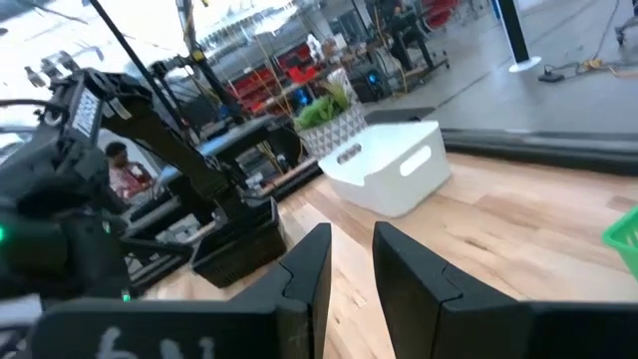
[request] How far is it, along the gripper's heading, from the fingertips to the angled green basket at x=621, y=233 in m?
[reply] 0.092 m.
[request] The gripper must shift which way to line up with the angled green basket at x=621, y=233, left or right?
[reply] Right.
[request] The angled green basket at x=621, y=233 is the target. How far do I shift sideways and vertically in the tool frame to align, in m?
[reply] Right 0.189 m, down 0.052 m.
